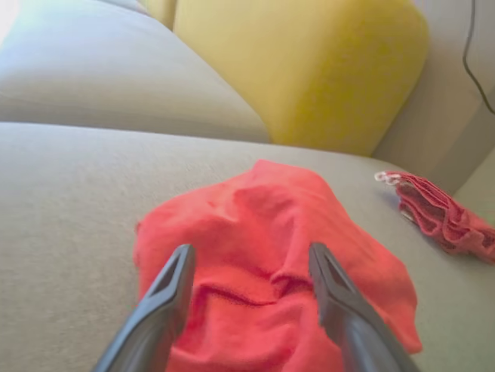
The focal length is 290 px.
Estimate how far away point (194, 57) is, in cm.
93.3
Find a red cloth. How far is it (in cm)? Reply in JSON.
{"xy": [463, 234], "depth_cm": 36.5}
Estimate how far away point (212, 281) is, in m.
0.149
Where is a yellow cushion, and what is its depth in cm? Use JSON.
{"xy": [320, 57], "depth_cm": 62.8}
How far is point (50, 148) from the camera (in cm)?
29.2
